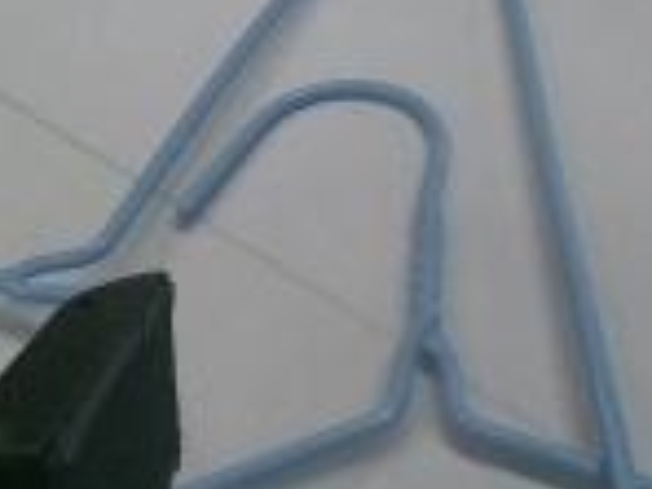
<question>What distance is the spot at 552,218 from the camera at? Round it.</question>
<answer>8 in or so.</answer>
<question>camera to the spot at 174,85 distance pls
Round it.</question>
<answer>Roughly 10 in.</answer>
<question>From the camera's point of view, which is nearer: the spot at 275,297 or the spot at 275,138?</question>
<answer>The spot at 275,297 is the nearer one.</answer>
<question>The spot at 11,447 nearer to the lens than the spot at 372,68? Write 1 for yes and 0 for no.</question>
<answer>1</answer>
